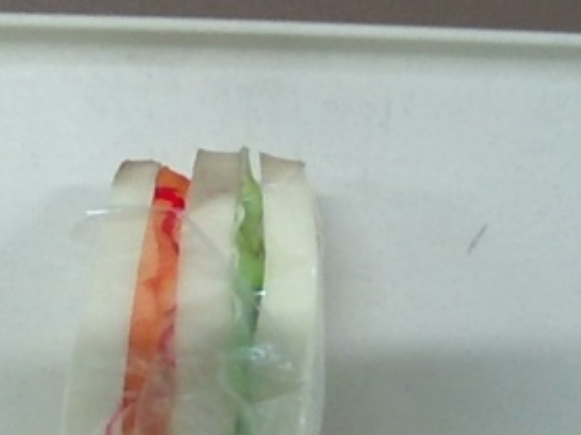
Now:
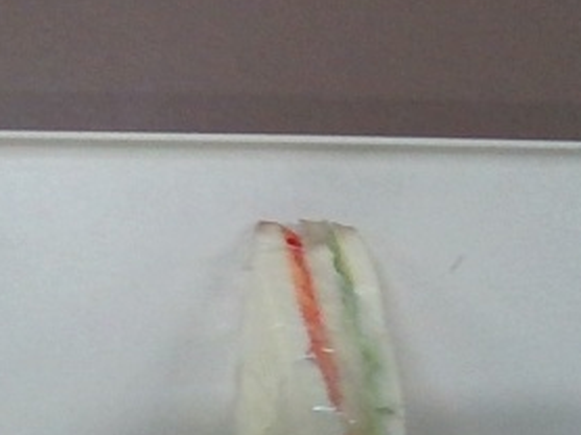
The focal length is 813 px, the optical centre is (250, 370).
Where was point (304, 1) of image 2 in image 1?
out of view
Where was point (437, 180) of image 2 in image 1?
[444, 100]
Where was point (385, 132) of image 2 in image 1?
[360, 19]
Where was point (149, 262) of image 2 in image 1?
out of view
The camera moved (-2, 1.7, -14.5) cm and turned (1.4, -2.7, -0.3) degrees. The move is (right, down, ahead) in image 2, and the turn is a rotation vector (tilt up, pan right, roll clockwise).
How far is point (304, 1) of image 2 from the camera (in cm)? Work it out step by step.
Same point in image 1: out of view, so can't triangulate
Depth ~ 36.4 cm
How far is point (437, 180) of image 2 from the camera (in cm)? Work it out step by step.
Same point in image 1: (444, 100)
Lens distortion: small
With the camera's turn undone = (444, 100) rotated by (-1.4, 2.7, 0.3) degrees = (485, 120)
Shift in y = 120 - 180 = -60 px
Pixels from centre = 120 - 370 = -250 px
Depth = (focal length * move down - pixels from centre * move ahead) / shift = (813 * 1.7 - (-250) * (-14.5)) / (-60) = (1382.1 - 3625) / (-60) = -2242.9 / (-60) = 37.4 cm
